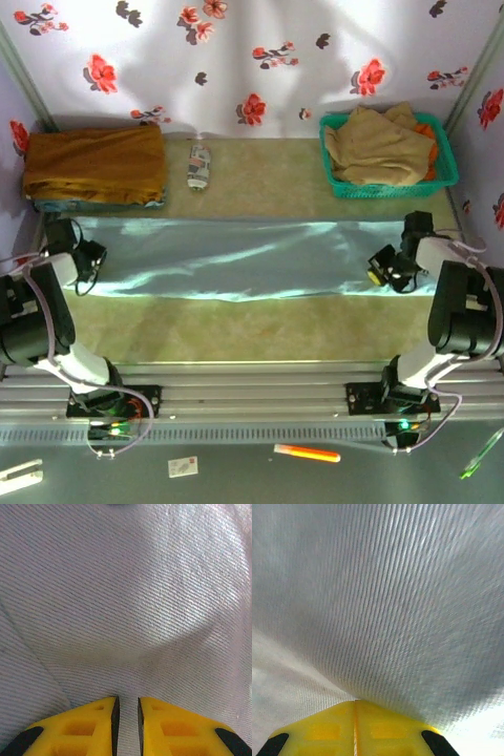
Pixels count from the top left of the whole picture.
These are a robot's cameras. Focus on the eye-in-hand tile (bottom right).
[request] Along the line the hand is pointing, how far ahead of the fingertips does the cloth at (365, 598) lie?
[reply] 7 millimeters
